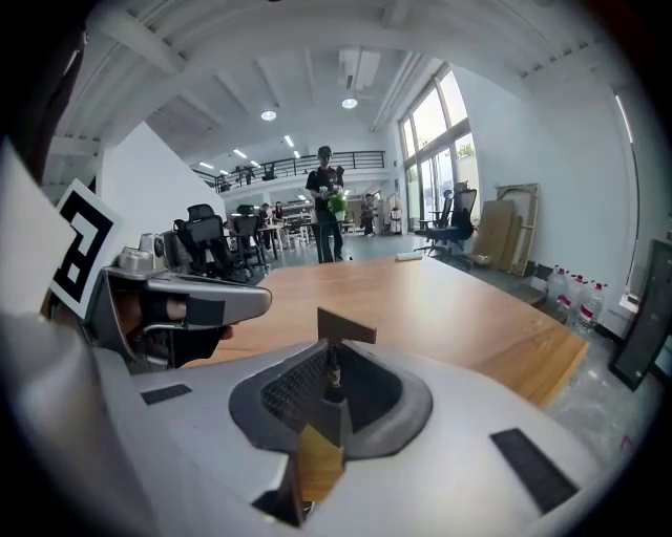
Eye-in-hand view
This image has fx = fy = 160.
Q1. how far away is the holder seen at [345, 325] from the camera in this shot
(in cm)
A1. About 17 centimeters.

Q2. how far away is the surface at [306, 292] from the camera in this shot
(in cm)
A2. About 64 centimeters.

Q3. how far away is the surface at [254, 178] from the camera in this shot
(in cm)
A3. About 539 centimeters.

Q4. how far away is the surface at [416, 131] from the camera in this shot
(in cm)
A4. About 346 centimeters.

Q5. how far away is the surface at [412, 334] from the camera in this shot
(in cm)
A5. About 34 centimeters.

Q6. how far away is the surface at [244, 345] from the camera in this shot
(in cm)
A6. About 35 centimeters.

